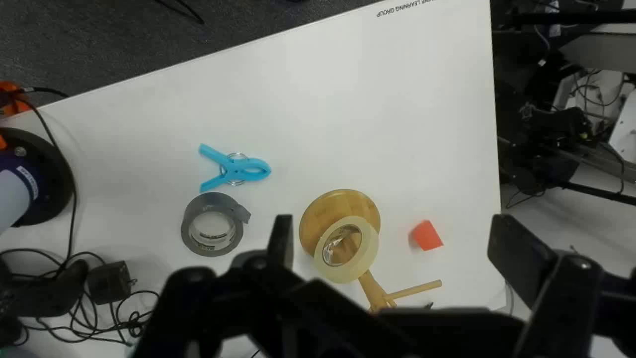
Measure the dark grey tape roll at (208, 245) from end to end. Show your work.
Real span ≈ 11.4 cm
Edges: (200, 254), (225, 194)
Span in pixels = √((225 − 200)² + (254 − 194)²) = 65 px
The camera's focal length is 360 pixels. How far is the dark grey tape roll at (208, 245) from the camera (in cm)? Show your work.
Depth = focal length × real span ÷ span in pixels = 360 × 11.4 ÷ 65 = 63.1 cm
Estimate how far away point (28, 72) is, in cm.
118.0
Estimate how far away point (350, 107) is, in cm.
63.8
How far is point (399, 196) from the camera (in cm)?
73.6
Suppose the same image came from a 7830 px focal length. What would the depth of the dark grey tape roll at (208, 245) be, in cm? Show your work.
Depth = focal length × real span ÷ span in pixels = 7830 × 11.4 ÷ 65 = 1373.3 cm
